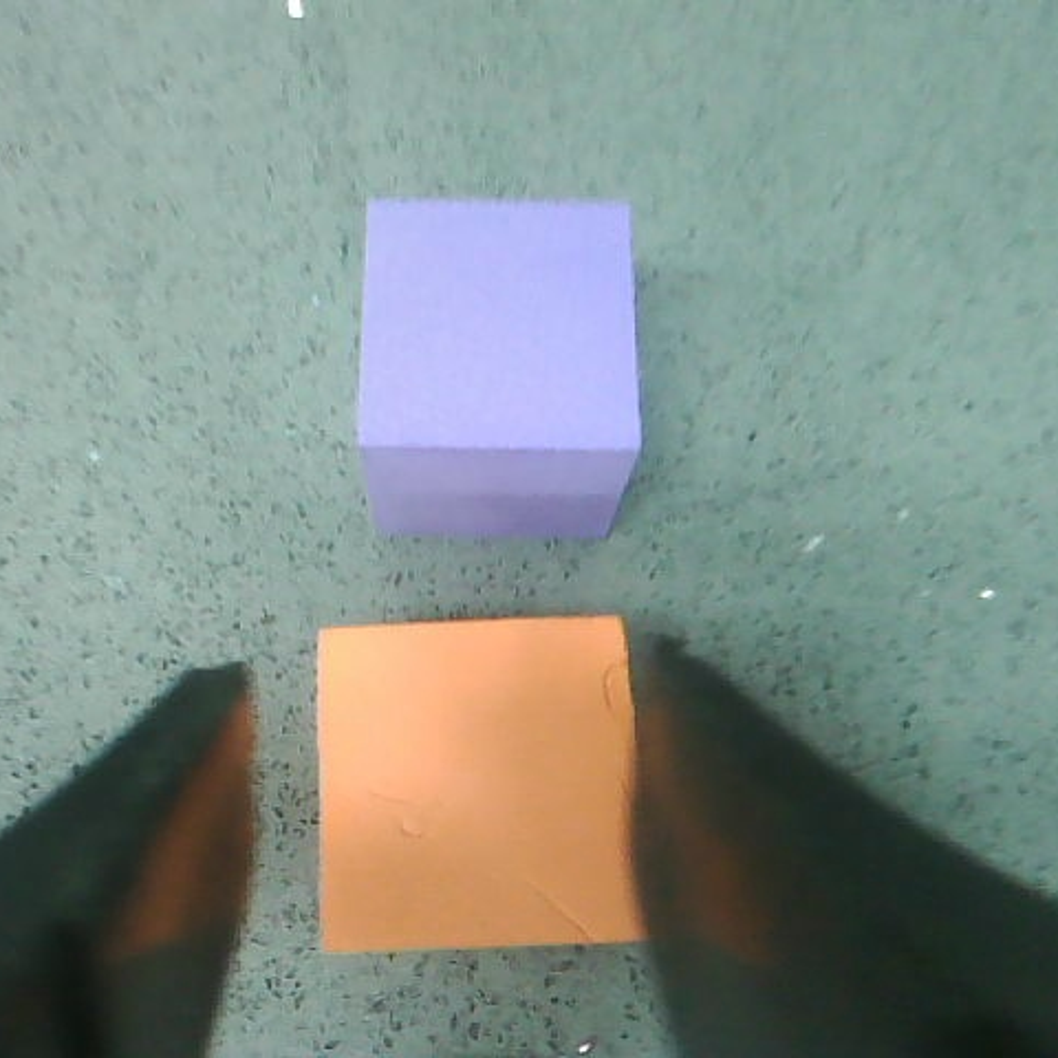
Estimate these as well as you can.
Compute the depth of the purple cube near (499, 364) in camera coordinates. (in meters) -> 0.237
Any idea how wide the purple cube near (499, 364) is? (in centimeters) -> 6.1
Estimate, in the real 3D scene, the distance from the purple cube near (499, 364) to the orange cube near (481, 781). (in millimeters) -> 88
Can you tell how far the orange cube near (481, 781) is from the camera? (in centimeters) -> 20.9
